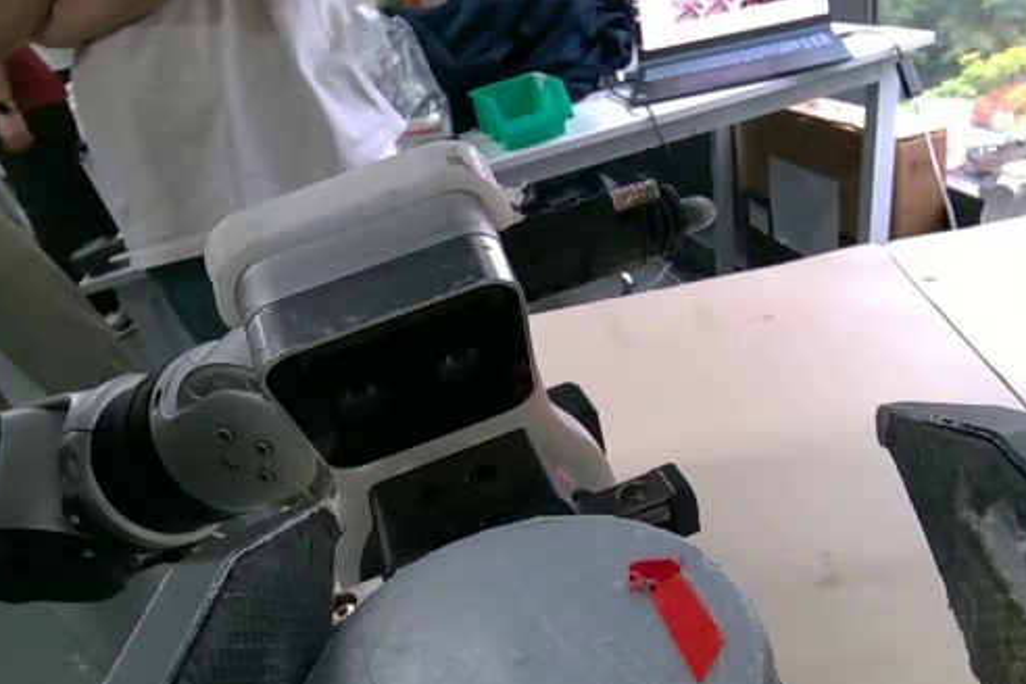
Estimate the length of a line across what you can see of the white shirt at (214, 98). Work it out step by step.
Physical size ≈ 32.7 cm
Edge pixels: (95, 157), (350, 33)
Apparent size = √((350 − 95)² + (157 − 33)²) = 284 px
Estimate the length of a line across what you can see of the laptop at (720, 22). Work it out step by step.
Physical size ≈ 30.4 cm
Edge pixels: (638, 26), (829, 17)
Apparent size = √((829 − 638)² + (26 − 17)²) = 191 px
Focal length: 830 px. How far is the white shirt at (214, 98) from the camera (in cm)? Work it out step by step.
Depth = focal length × physical size ÷ apparent size = 830 × 32.7 ÷ 284 = 95.6 cm
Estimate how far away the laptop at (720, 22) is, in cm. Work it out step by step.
Depth = focal length × physical size ÷ apparent size = 830 × 30.4 ÷ 191 = 132.1 cm
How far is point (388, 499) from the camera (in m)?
0.148
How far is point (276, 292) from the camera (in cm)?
12.3
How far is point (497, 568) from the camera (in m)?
0.098
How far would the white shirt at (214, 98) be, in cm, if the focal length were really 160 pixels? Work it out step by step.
Depth = focal length × physical size ÷ apparent size = 160 × 32.7 ÷ 284 = 18.4 cm
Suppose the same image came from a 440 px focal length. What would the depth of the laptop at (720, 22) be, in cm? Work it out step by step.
Depth = focal length × physical size ÷ apparent size = 440 × 30.4 ÷ 191 = 70.0 cm
